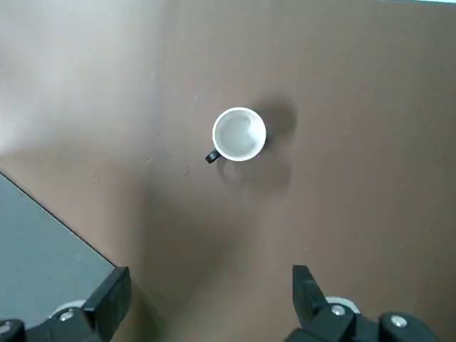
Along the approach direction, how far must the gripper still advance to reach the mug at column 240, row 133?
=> 42.9 centimeters.
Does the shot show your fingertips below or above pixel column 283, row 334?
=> Above.
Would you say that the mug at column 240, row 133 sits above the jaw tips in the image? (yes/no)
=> Yes.
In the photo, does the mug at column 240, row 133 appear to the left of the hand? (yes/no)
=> No.
